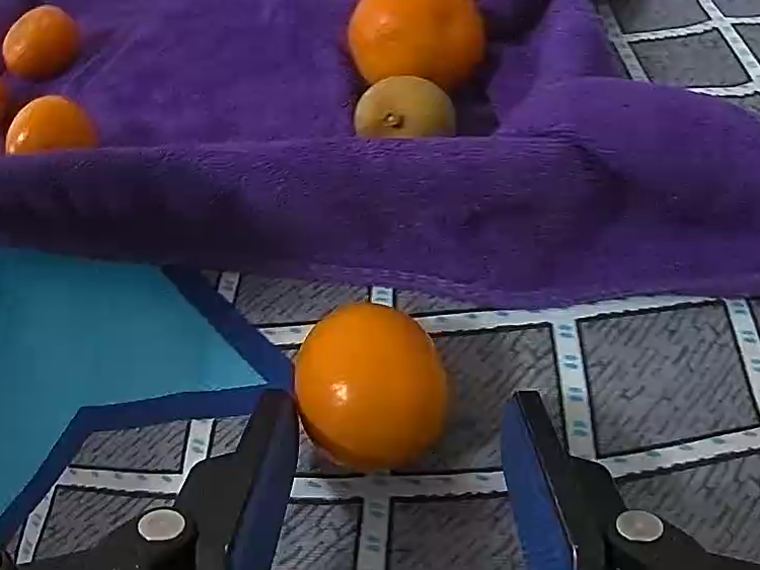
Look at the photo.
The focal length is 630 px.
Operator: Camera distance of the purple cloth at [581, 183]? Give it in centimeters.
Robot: 12.6 centimeters
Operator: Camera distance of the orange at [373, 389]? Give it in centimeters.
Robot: 10.5 centimeters
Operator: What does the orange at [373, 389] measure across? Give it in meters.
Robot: 0.027 meters
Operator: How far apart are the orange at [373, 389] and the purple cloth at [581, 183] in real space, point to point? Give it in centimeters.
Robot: 6.0 centimeters
